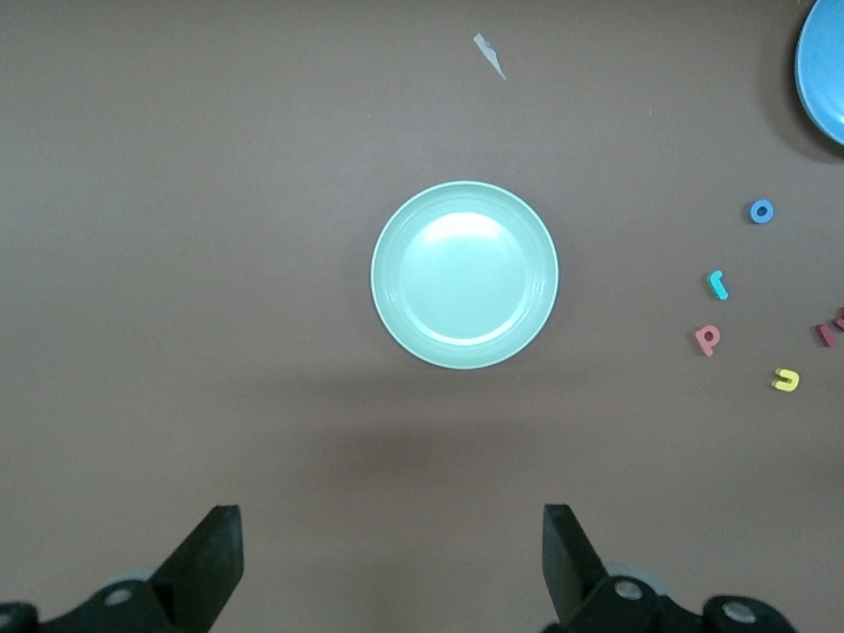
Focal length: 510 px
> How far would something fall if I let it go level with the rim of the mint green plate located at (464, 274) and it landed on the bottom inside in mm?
19
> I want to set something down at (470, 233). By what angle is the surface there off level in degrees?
0
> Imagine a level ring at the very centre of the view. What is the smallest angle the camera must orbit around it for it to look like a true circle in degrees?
6
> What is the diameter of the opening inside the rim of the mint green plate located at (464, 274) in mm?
186
